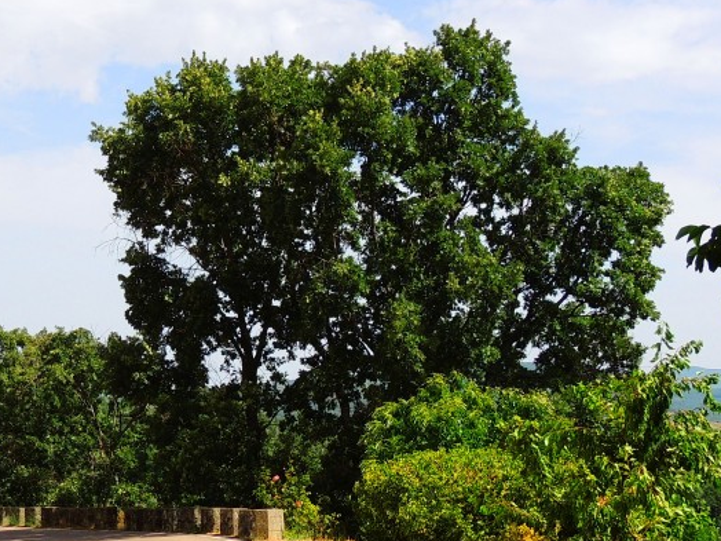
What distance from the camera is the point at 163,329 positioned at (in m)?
36.5

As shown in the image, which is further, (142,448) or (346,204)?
(142,448)

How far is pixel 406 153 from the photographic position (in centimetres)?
3458

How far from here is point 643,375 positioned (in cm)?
1351

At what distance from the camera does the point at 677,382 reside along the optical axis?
1364 centimetres

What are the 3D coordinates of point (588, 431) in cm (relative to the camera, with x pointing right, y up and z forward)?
(252, -179, 1379)

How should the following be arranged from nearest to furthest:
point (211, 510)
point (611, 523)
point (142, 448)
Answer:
1. point (611, 523)
2. point (211, 510)
3. point (142, 448)

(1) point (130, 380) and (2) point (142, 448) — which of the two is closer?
(1) point (130, 380)

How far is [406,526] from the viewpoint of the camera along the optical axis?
17189 millimetres

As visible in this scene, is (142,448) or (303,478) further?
(142,448)

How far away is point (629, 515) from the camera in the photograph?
1339cm

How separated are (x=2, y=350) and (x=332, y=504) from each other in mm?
26547

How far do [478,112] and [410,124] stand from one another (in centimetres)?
256

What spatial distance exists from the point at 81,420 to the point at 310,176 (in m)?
24.1

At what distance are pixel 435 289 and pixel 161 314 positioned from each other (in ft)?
28.0

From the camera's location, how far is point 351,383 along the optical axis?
35.8 m

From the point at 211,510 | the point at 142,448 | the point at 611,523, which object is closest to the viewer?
the point at 611,523

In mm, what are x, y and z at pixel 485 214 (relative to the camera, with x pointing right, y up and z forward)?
(3647, 1683, 35864)

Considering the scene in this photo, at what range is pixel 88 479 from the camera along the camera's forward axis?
2045 inches

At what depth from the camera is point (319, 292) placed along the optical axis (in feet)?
106

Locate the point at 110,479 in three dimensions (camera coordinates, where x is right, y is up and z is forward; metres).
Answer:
(-10.98, -9.22, 52.12)

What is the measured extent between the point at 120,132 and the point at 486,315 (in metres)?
12.3

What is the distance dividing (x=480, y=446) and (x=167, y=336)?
1590 centimetres
